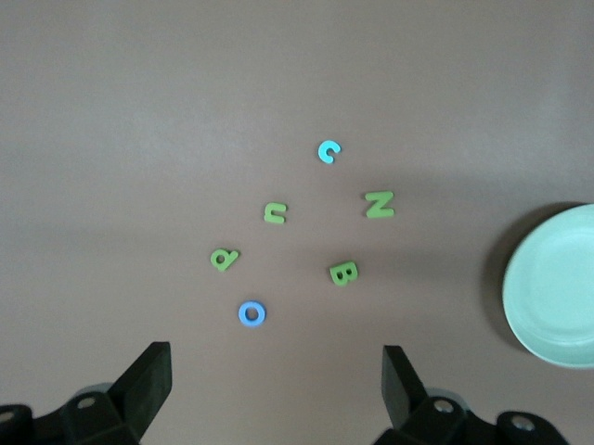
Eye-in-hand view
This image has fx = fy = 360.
Suppose the green letter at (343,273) was the goal and the gripper had been traveling to the left as the camera sees it. Has it stopped short or overshot?
overshot
After giving the photo a quarter turn to the right, is the gripper above or below the green letter?
above
